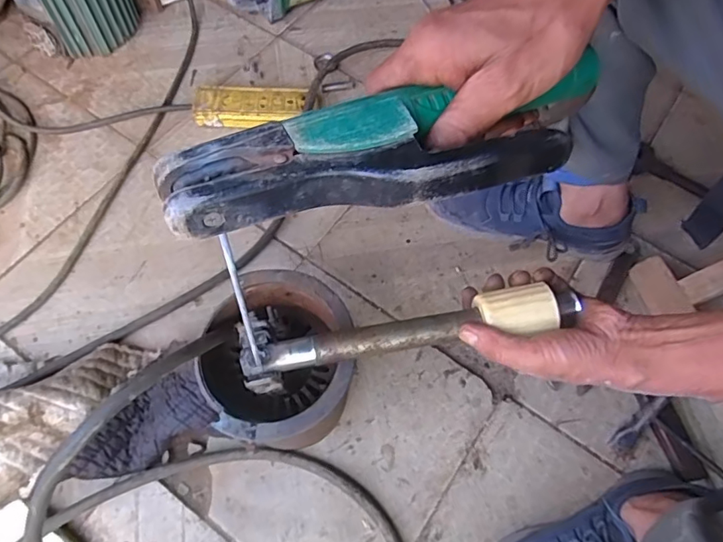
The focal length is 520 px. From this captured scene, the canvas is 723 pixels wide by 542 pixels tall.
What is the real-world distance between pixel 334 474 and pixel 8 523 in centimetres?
32.7

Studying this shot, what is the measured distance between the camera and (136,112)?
75.7 cm

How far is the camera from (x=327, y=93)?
795mm

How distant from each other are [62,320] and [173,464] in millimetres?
230

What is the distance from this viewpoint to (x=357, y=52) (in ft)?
2.629

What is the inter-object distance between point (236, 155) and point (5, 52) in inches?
31.58

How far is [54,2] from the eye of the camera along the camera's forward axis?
725 mm

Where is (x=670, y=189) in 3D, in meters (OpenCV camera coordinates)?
(0.434, -0.114, 0.728)

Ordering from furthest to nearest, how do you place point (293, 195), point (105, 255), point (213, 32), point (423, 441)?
point (213, 32) > point (105, 255) > point (423, 441) > point (293, 195)

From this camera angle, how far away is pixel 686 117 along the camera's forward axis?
31.12 inches

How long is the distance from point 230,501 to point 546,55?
51.9 centimetres

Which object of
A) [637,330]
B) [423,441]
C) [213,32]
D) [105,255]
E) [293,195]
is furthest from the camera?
[213,32]

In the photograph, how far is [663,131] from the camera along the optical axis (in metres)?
0.788

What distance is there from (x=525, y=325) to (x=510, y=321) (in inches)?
0.49

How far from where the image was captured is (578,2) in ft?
0.832

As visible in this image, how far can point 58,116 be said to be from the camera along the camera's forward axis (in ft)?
2.522

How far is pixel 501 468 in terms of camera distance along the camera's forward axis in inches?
23.23

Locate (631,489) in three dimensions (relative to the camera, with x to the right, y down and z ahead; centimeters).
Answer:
(25.7, 20.8, 51.0)

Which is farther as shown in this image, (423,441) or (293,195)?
(423,441)

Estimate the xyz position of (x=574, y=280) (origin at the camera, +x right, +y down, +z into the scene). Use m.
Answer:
(0.280, 0.012, 0.687)

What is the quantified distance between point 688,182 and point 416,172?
0.654 meters

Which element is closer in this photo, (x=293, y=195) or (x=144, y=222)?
(x=293, y=195)
